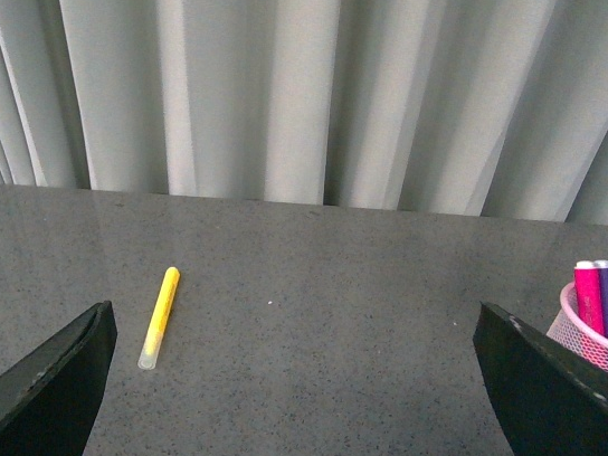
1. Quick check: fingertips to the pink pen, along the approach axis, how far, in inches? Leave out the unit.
8.0
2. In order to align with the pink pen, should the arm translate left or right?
right
